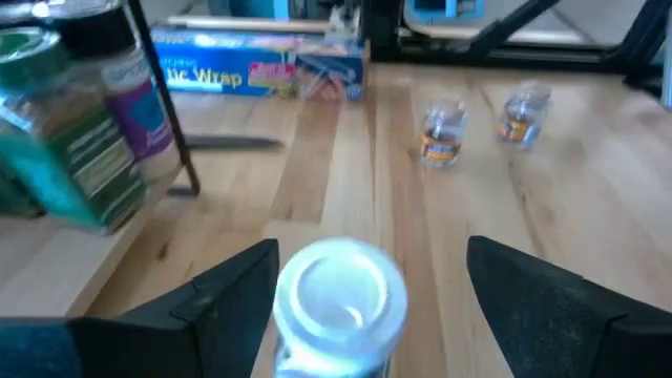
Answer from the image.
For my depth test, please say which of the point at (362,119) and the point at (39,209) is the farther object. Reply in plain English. I'd go with the point at (362,119).
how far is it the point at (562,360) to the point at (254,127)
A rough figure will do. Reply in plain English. Straight line: 36 cm.
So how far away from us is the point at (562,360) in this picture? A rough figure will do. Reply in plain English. 7 cm from the camera.
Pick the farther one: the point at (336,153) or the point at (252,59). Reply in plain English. The point at (252,59) lies farther out.
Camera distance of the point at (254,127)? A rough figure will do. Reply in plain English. Approximately 38 cm.
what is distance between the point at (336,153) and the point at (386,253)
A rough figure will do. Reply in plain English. It's about 13 cm.
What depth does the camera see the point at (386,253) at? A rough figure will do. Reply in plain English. About 26 cm.
